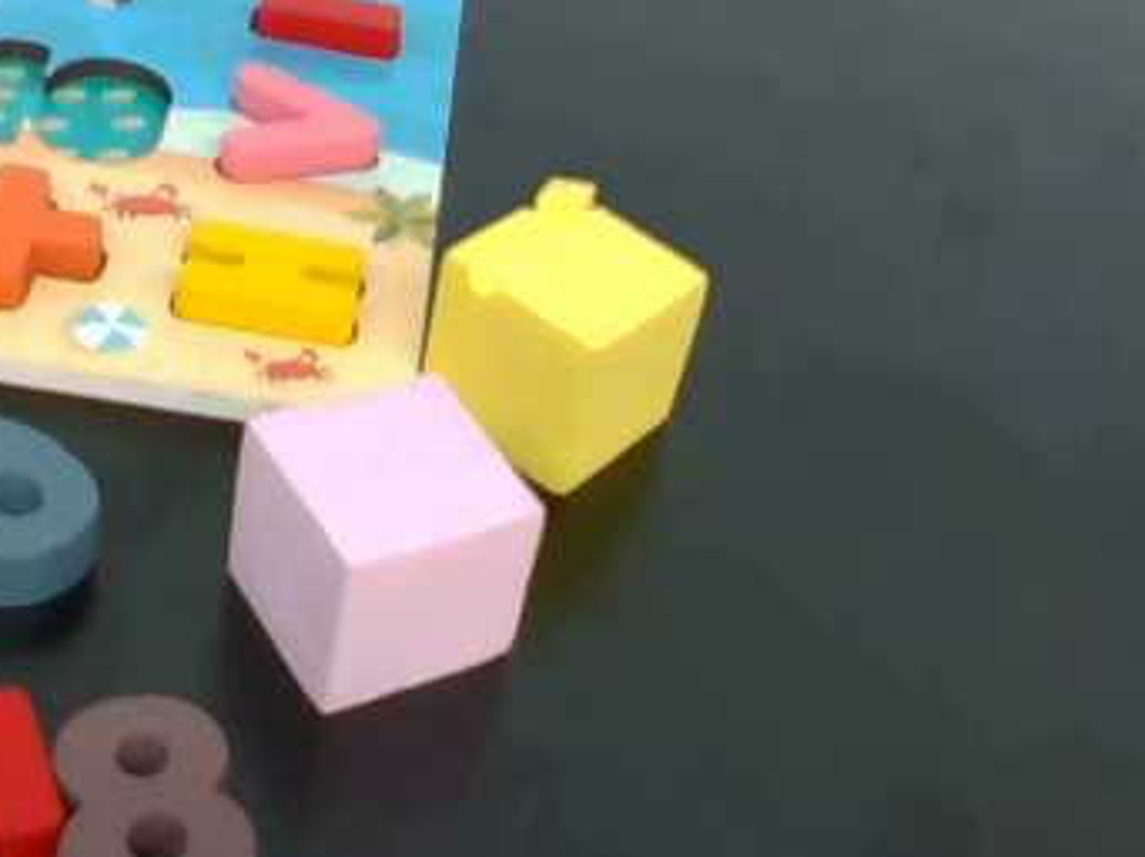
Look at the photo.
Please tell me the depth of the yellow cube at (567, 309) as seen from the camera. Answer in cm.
Depth: 31.0 cm.

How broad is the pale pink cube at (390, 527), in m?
About 0.044 m.

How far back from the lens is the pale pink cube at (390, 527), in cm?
26.8 cm, roughly.

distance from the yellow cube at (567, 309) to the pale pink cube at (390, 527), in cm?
roughly 5.9 cm

